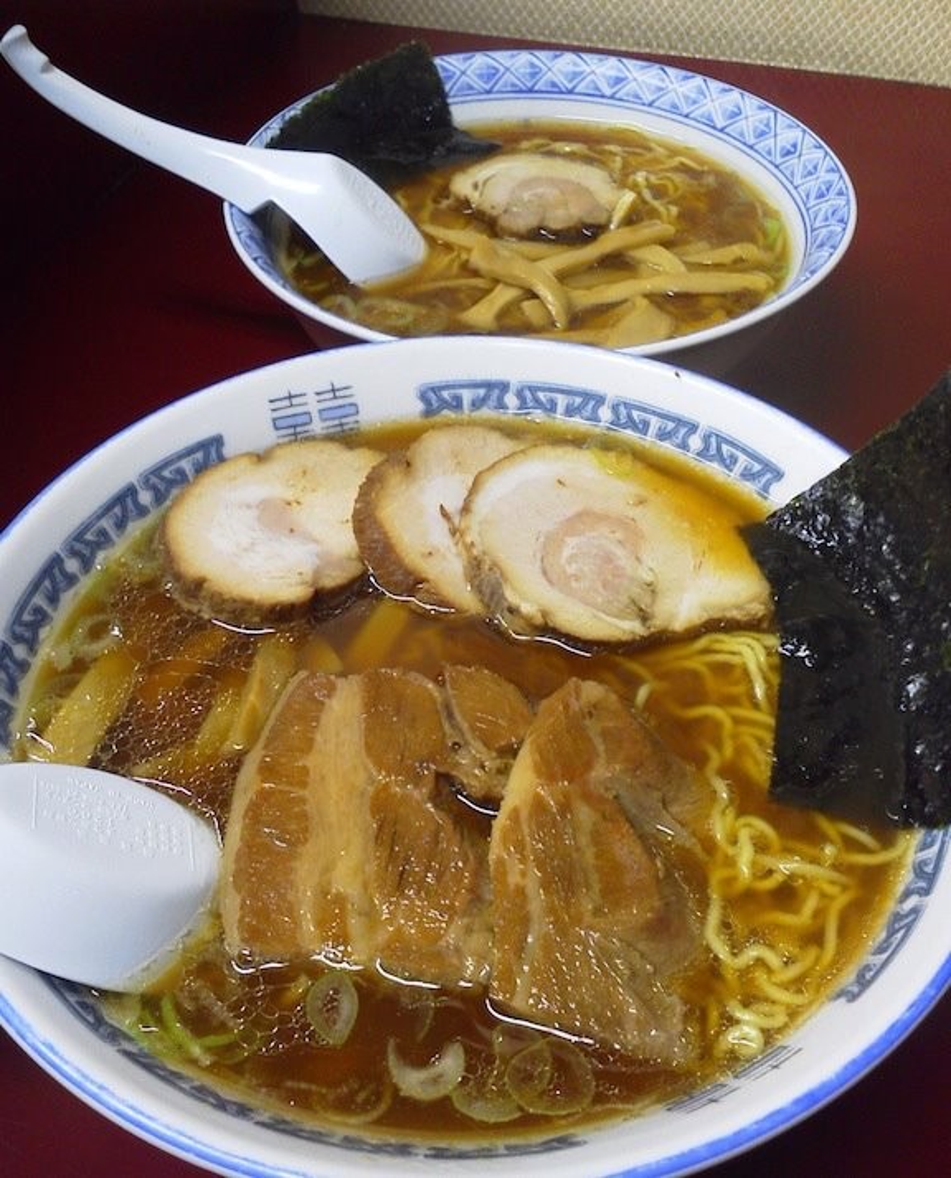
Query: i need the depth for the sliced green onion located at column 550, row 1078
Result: 301 mm
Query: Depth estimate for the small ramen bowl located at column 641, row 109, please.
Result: 582 mm
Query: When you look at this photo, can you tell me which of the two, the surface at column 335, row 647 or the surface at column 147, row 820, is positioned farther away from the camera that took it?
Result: The surface at column 335, row 647
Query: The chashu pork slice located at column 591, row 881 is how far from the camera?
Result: 311 mm
